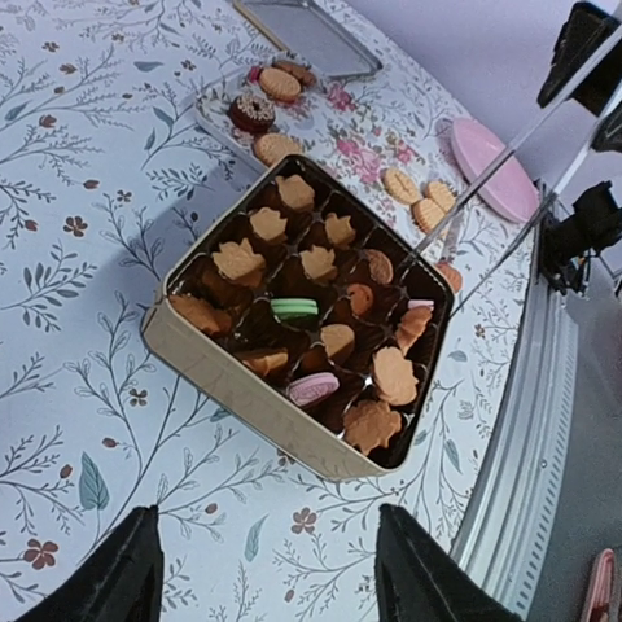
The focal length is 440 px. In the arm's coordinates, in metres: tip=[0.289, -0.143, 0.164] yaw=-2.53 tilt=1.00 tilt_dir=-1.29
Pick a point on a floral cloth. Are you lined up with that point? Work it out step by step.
Floral cloth: pixel (52, 178)
Where the gripper would land if lowered vertically: (142, 514)
Gap right in the picture ≈ -0.094 m
Gap up in the picture ≈ 0.215 m
Picture right, in the arm's axes = (cos(yaw), sin(yaw)) = (cos(-2.53), sin(-2.53)) = (-0.819, -0.574)
Picture up, in the arm's axes = (-sin(yaw), cos(yaw)) = (0.574, -0.819)
Move = gap right × picture right + gap up × picture up = -0.094 × (-0.819, -0.574) + 0.215 × (0.574, -0.819) = (0.200, -0.122) m
Target = tip + move = (0.289, -0.143) + (0.200, -0.122) = (0.489, -0.265) m
Length of the move = √(0.200² + (-0.122)²) = 0.234 m
Lined up (within 0.02 m)? 0.234 ≥ 0.02, so no
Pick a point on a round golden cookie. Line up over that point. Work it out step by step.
Round golden cookie: pixel (279, 84)
Where the gripper would land if lowered vertically: (142, 514)
Gap right in the picture ≈ 0.087 m
Gap up in the picture ≈ 0.409 m
Picture right, in the arm's axes = (cos(yaw), sin(yaw)) = (cos(-2.53), sin(-2.53)) = (-0.819, -0.574)
Picture up, in the arm's axes = (-sin(yaw), cos(yaw)) = (0.574, -0.819)
Move = gap right × picture right + gap up × picture up = 0.087 × (-0.819, -0.574) + 0.409 × (0.574, -0.819) = (0.164, -0.385) m
Target = tip + move = (0.289, -0.143) + (0.164, -0.385) = (0.453, -0.528) m
Length of the move = √(0.164² + (-0.385)²) = 0.418 m
Lined up before moving (within 0.02 m)? 0.418 ≥ 0.02, so no
